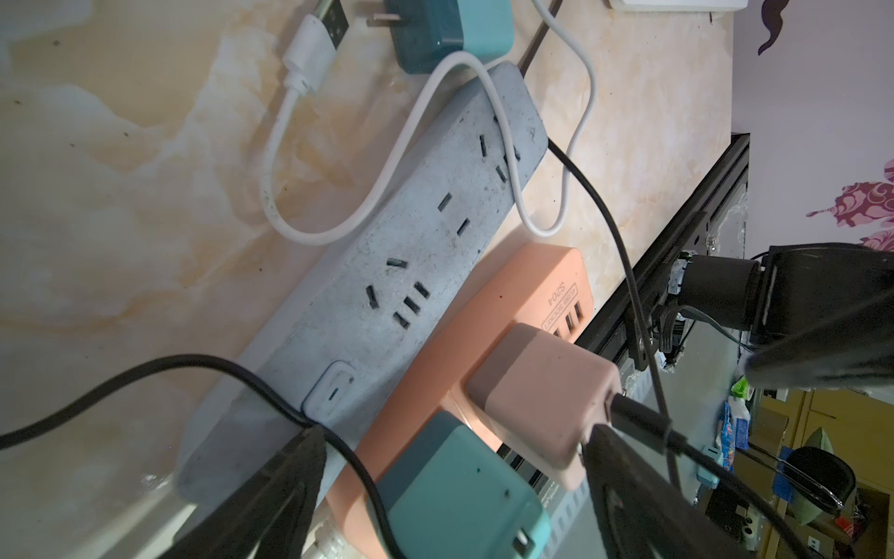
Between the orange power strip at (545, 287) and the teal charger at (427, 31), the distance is 0.112 metres.
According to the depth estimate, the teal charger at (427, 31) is 0.109 metres from the camera.
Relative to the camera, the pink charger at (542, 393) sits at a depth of 0.105 metres.
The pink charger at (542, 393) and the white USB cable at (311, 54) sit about 0.129 metres from each other.
